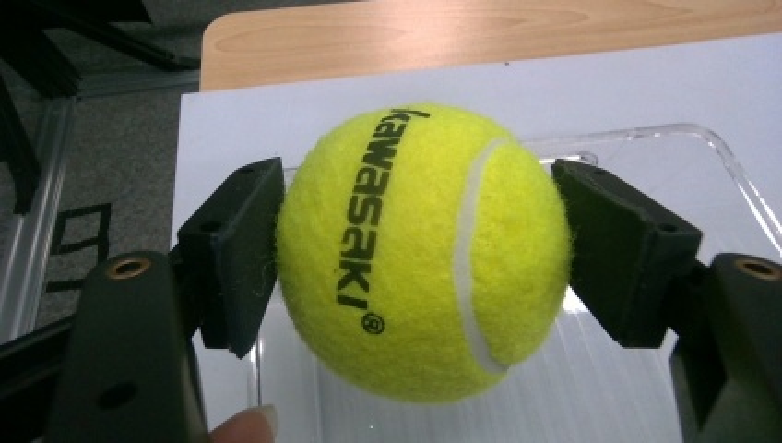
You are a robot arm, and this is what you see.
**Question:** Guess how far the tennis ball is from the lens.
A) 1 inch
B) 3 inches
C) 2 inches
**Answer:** B

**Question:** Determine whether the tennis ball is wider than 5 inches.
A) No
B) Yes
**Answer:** A

